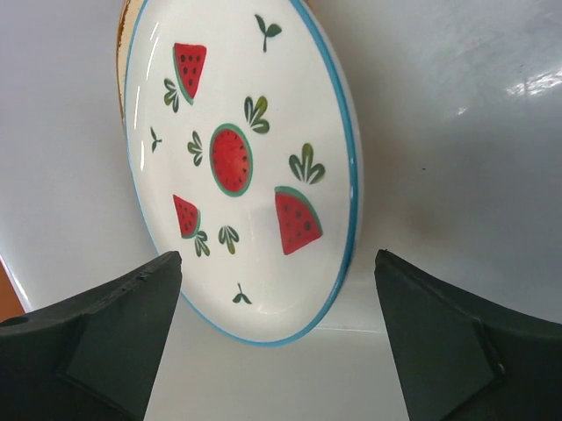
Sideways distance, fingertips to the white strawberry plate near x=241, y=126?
2.0cm left
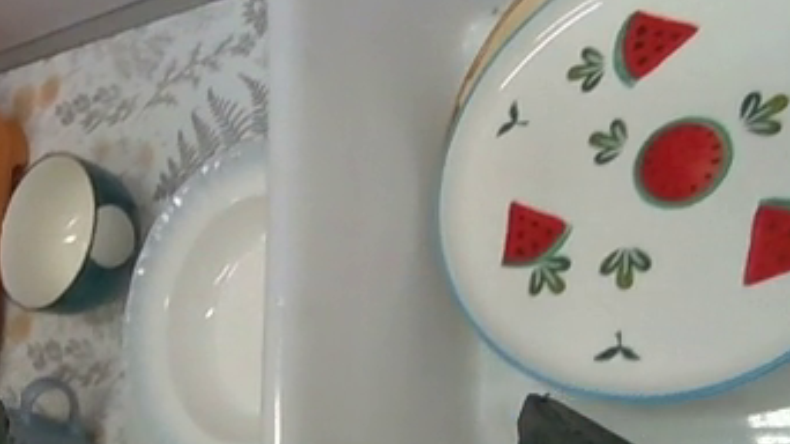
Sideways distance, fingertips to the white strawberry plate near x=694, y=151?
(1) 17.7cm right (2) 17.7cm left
1
